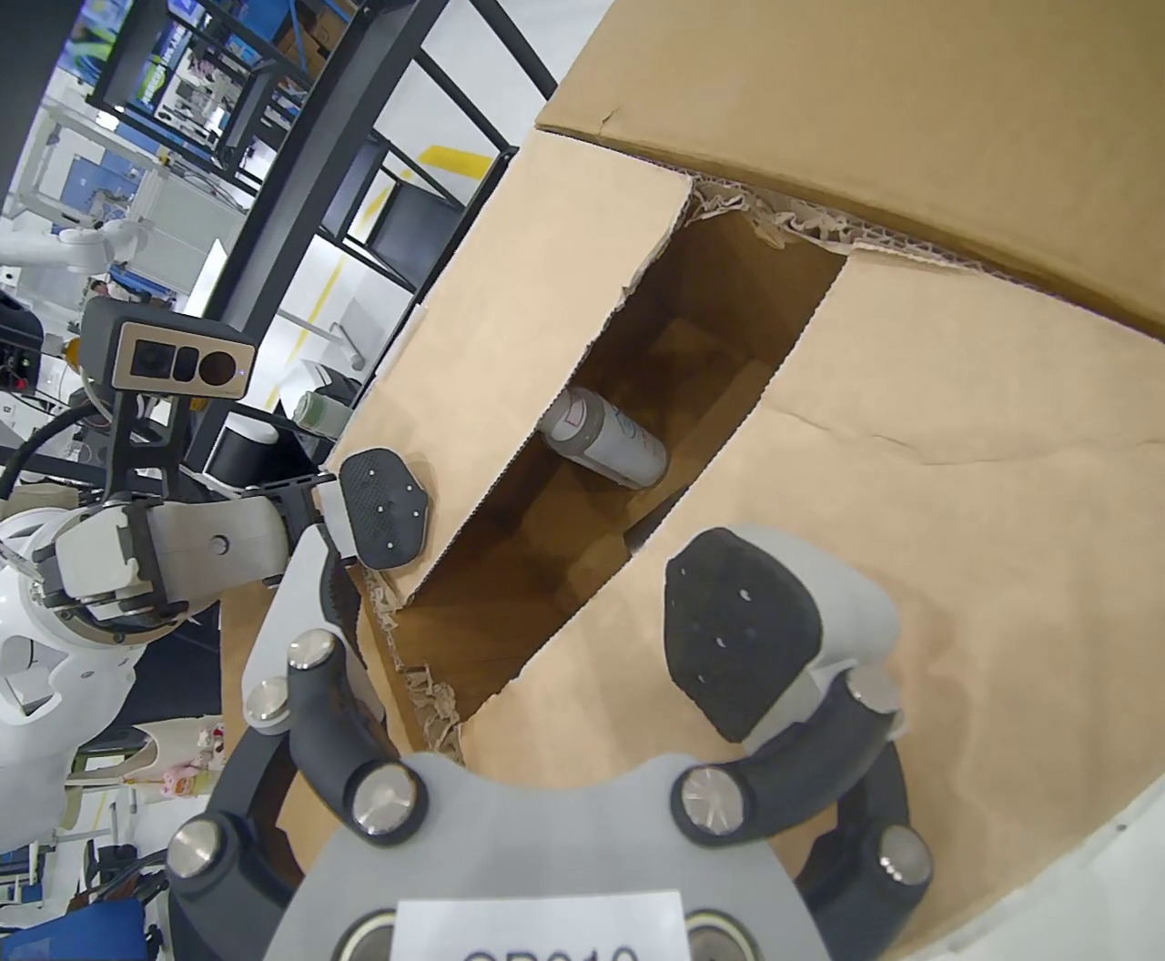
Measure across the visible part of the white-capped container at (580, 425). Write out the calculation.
Real span: about 3.8 cm
Edges: (587, 468), (623, 414)
Span in the image = sqrt((623 - 587)^2 + (468 - 414)^2) = 65 px
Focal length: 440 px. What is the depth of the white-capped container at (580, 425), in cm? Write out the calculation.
Distance = focal length * real span / span in the image = 440 * 3.8 / 65 = 25.7 cm
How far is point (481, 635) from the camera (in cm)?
24.8
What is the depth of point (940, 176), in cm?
10.1
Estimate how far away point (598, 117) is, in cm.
18.5
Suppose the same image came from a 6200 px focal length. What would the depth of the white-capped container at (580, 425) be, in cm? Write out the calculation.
Distance = focal length * real span / span in the image = 6200 * 3.8 / 65 = 362.5 cm
